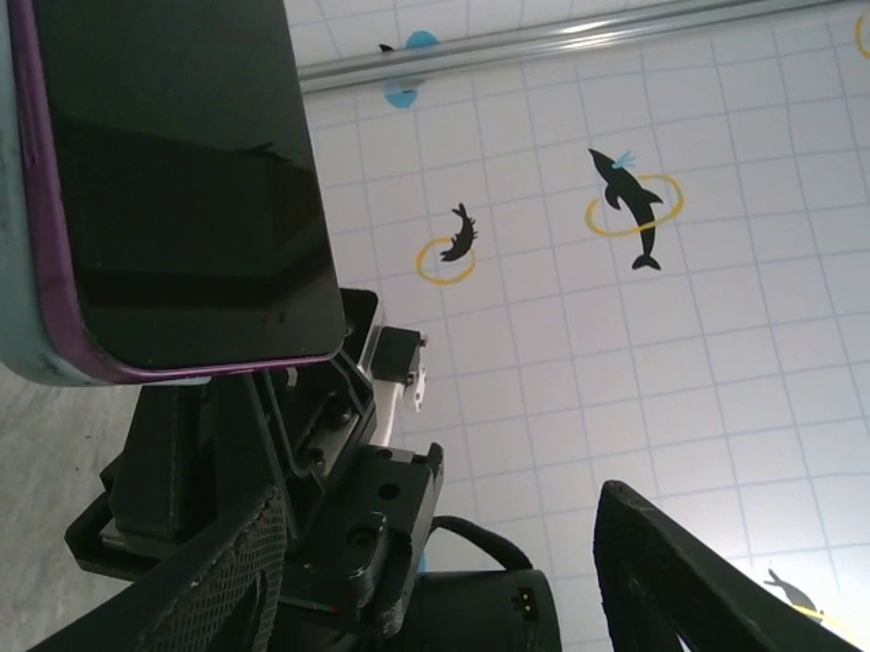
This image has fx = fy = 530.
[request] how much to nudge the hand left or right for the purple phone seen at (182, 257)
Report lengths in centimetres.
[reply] It's 5 cm to the left.
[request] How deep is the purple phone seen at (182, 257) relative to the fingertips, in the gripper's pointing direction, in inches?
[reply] 1 in or so.
